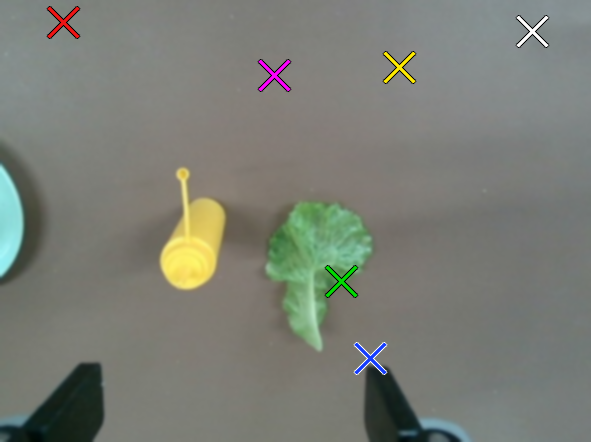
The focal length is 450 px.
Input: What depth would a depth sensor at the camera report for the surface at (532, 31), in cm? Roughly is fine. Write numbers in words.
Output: Forty-eight centimetres
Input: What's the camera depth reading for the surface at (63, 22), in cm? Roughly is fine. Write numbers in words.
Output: Forty-four centimetres
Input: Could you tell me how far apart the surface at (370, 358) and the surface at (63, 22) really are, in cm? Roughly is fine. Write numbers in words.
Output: Fifty-three centimetres
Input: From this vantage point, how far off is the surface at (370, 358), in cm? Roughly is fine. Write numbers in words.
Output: Fifty-eight centimetres
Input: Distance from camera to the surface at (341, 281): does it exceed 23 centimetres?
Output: Yep
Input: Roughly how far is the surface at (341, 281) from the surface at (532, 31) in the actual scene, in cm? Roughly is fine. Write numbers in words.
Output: Thirty-four centimetres
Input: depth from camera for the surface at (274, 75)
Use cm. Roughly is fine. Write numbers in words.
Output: Forty-seven centimetres
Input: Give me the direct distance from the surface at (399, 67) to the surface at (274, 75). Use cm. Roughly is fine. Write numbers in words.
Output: Thirteen centimetres
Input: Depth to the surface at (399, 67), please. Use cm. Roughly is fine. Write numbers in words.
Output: Forty-eight centimetres
